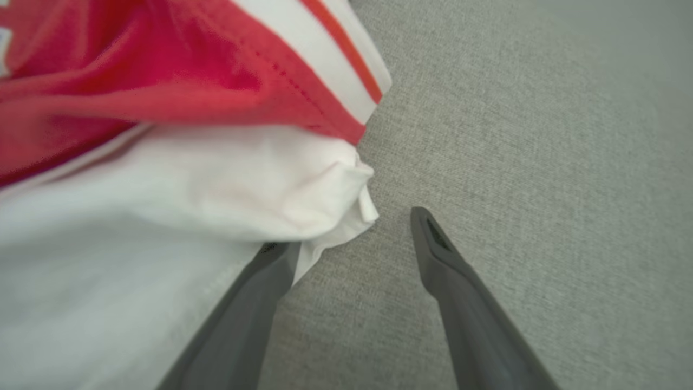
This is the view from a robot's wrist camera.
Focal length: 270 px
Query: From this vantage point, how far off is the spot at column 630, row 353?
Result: 4.3 inches
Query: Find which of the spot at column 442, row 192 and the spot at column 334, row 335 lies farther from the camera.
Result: the spot at column 442, row 192
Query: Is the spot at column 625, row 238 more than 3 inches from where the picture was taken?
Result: yes
